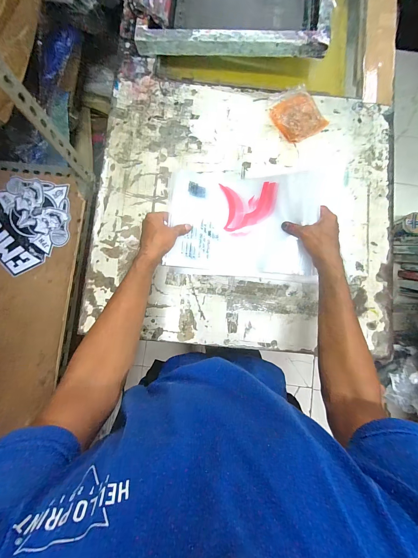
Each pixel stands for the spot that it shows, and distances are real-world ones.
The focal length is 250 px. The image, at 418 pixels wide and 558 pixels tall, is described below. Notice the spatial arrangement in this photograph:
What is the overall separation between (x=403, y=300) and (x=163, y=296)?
131.0 cm

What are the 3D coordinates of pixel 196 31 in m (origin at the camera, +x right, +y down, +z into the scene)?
(-0.030, -0.573, 0.584)

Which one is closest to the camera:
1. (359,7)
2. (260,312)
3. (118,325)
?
(118,325)

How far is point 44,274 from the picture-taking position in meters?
0.54

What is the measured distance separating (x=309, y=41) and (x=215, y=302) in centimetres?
61.6

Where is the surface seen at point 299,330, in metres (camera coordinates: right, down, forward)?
(0.208, 0.119, 0.581)

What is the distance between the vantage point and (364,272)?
1.935ft

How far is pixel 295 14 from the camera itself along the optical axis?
607mm

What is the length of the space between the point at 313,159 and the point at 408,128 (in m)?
1.43

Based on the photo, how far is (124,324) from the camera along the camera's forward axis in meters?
0.39

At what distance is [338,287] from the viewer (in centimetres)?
41.9

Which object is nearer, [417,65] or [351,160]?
[351,160]

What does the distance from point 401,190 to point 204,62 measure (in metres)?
1.27

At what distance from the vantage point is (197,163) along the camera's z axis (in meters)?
0.61

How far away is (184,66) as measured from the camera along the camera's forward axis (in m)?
0.70

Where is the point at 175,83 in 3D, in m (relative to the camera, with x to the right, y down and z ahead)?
(-0.085, -0.493, 0.634)

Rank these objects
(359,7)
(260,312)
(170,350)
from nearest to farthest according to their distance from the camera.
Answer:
(260,312) → (359,7) → (170,350)

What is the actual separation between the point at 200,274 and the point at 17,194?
436 millimetres

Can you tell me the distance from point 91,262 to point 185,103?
45.7 cm

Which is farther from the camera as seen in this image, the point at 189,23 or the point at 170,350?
the point at 170,350

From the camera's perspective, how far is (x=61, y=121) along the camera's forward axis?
0.79m

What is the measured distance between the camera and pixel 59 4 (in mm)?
699

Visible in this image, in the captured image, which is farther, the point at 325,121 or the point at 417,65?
the point at 417,65
